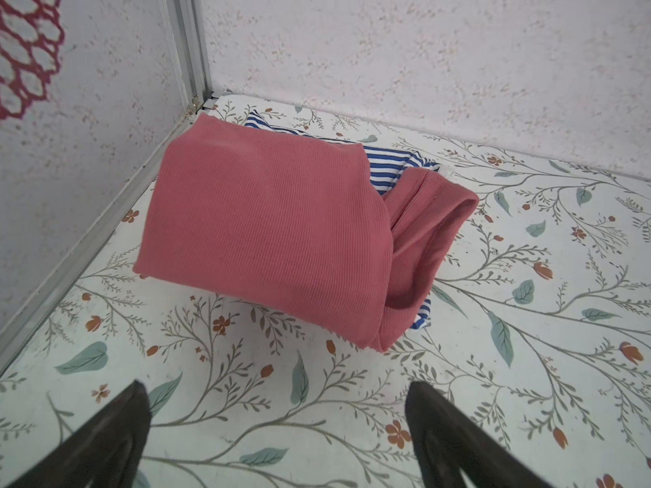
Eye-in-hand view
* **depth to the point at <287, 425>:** 17.0 centimeters
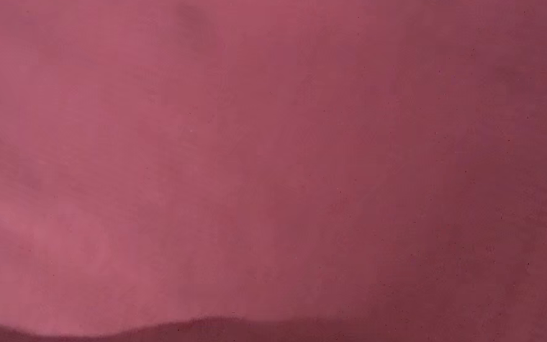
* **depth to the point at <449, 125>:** 7.7 centimeters
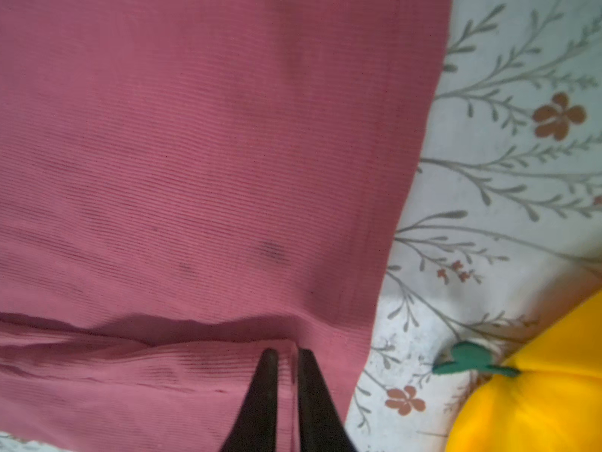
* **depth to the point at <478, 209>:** 10.0 centimeters
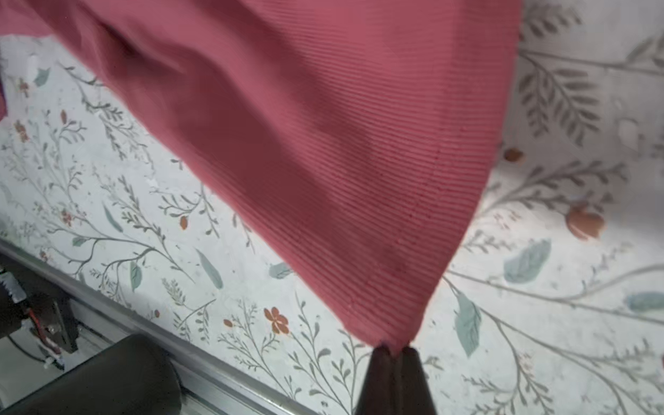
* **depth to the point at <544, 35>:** 10.1 centimeters
